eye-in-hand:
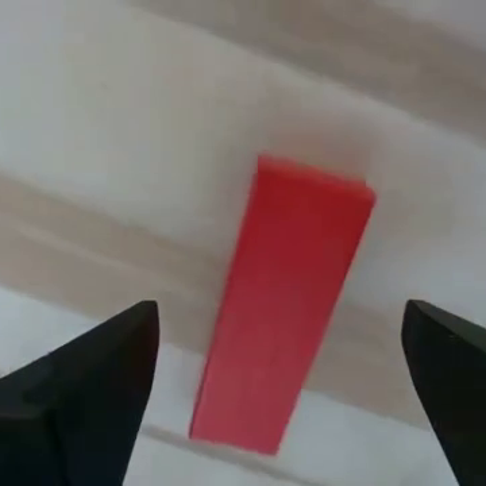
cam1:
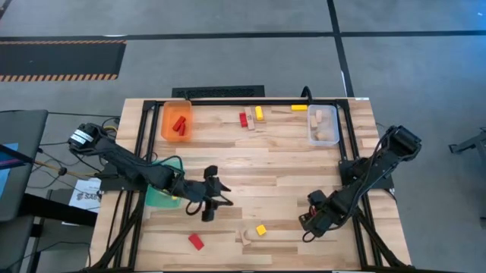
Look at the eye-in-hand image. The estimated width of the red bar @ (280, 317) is 3.1 cm.
